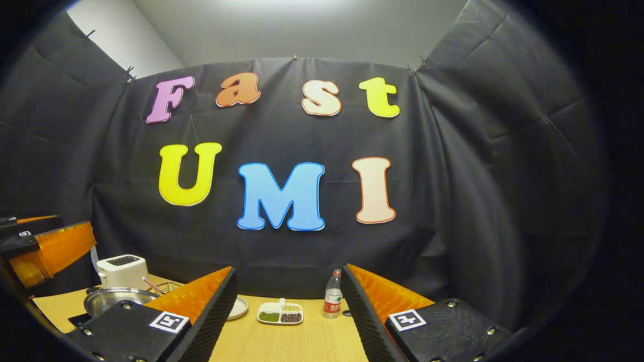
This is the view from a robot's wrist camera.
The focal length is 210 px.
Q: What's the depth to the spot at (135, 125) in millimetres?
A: 739mm from the camera.
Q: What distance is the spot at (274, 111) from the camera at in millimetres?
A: About 874mm.
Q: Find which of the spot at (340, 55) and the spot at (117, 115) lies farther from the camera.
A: The spot at (340, 55) is more distant.
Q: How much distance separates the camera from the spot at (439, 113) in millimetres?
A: It's roughly 870mm from the lens.
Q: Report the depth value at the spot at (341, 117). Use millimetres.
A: 901mm, roughly.
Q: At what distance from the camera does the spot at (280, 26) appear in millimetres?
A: Around 1625mm.
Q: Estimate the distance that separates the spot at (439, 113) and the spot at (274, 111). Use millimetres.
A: About 802mm, straight-line.
